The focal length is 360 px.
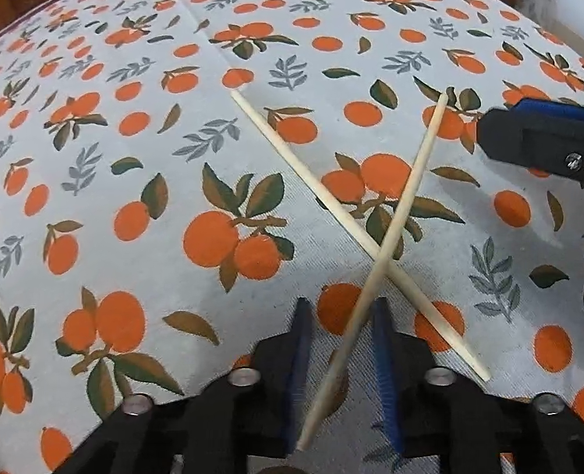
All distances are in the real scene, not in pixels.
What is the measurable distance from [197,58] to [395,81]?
5.42 inches

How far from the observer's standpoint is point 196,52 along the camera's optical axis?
0.229m

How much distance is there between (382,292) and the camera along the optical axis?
0.136 m

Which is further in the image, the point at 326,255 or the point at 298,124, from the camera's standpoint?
the point at 298,124

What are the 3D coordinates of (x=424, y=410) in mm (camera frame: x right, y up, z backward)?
(29, -40, -70)

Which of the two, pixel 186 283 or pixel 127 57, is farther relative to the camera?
pixel 127 57

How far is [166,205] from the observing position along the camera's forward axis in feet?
0.537

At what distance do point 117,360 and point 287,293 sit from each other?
0.252ft

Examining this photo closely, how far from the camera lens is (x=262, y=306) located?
0.137 m

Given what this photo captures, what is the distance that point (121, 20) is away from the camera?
279mm

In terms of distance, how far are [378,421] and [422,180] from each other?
110 millimetres

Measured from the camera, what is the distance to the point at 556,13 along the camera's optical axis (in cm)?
105.3

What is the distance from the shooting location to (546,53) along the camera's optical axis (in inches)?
8.73

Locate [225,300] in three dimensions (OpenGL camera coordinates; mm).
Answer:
(-27, -25, -139)

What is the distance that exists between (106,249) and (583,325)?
8.78 inches

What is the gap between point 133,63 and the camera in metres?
0.231

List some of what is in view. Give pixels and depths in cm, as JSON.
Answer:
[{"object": "orange-print tablecloth", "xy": [227, 150], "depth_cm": 17.7}, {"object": "top chopstick", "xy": [402, 209], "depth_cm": 15.3}]

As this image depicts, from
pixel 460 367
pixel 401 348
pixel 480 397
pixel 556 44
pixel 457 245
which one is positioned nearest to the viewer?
pixel 480 397
